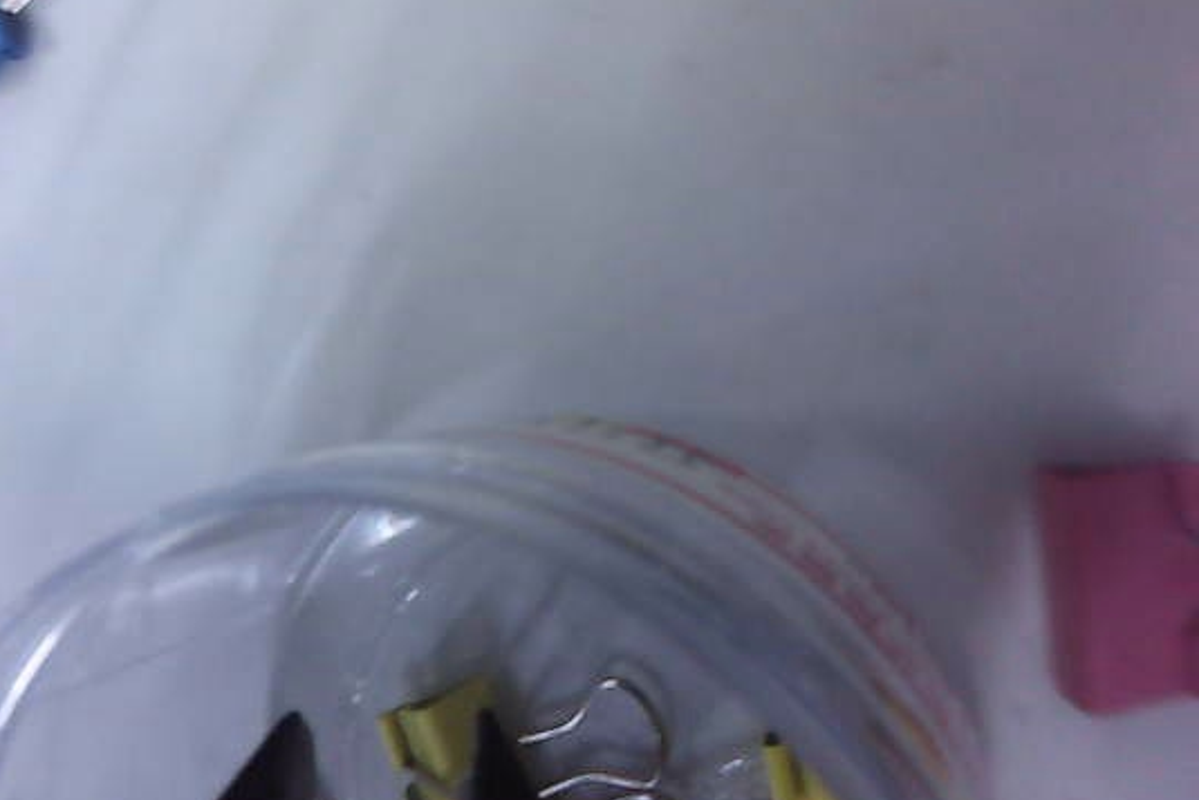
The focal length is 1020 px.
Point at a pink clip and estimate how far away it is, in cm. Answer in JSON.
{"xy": [1117, 527], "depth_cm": 11.0}
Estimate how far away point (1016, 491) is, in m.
0.122
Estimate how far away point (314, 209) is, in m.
0.156
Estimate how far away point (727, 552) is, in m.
0.128
